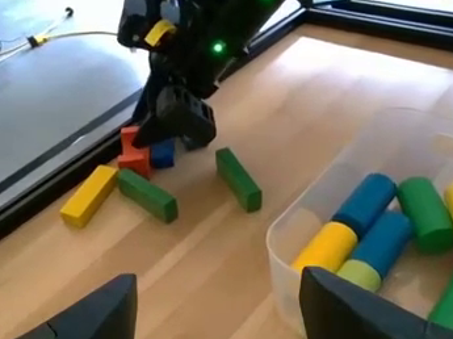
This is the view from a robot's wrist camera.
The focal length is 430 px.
Which is horizontally closer to the image's right edge, the yellow block near (x=79, y=209) or the blue block near (x=365, y=204)?
(A) the blue block
(B) the yellow block
=> A
Were the blue block near (x=365, y=204) and the yellow block near (x=79, y=209) swapped, would the camera then see the yellow block near (x=79, y=209) to the left or right of the blue block near (x=365, y=204)?
(A) left
(B) right
=> B
